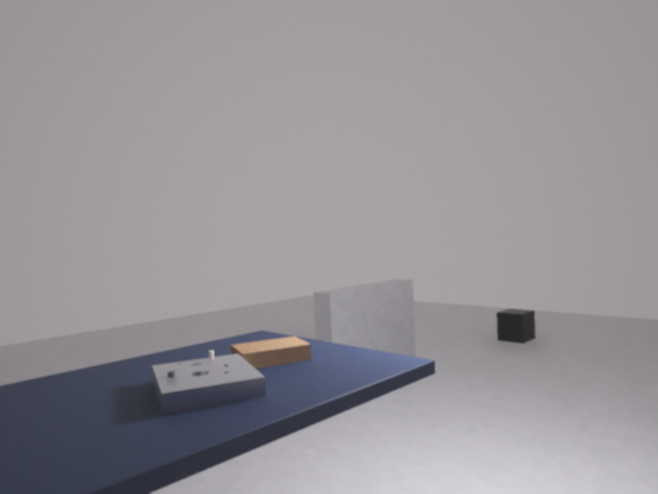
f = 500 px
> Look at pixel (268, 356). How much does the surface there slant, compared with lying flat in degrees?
89
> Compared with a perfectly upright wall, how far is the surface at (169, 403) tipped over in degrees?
0
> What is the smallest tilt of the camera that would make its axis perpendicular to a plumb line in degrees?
2
